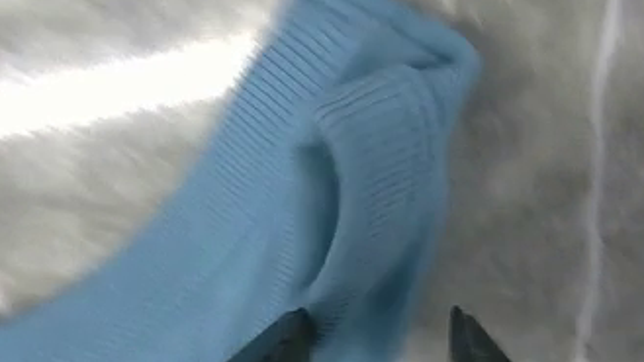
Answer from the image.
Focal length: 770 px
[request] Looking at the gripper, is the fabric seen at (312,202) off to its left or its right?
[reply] left
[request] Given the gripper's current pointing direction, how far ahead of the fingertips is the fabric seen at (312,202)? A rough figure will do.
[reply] about 2 centimetres
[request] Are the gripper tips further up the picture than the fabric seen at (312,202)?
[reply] no
